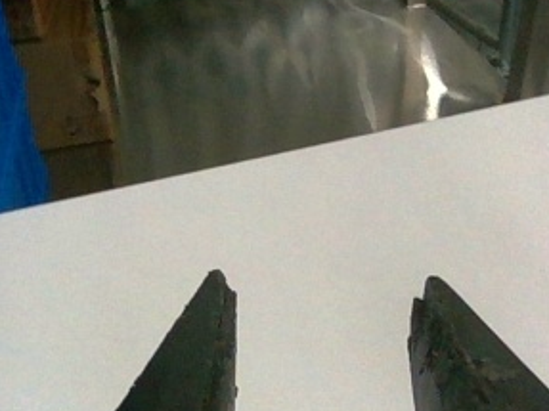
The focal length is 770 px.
What's the distance from my viewpoint to pixel column 440, row 356? A rough figure will do.

3 inches.

What's the distance from my viewpoint to pixel column 502, row 232? A rough figure will do.

22 inches.

What's the distance from my viewpoint to pixel column 211, row 304? A rough figure will do.

4 inches.

What's the distance from my viewpoint to pixel column 12, row 270? A rough figure will do.

21 inches.

